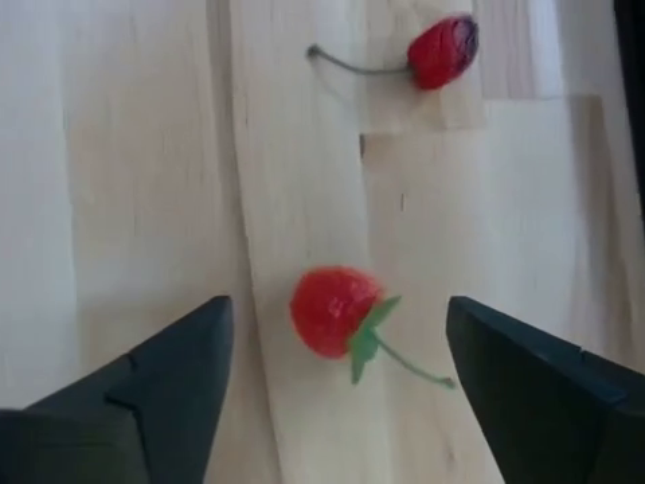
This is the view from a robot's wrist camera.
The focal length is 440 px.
**Imagine arms parked at each side of the frame. Which arm, right or left, would need to stretch more to reach the stemmed cherry located at (441, 50)?**
left

**If the stemmed cherry located at (441, 50) is tapped gently on its right side as the camera sees it, so it shifts a bit, are the red strawberry located at (333, 312) and the stemmed cherry located at (441, 50) further apart or closer together afterwards?**
closer together

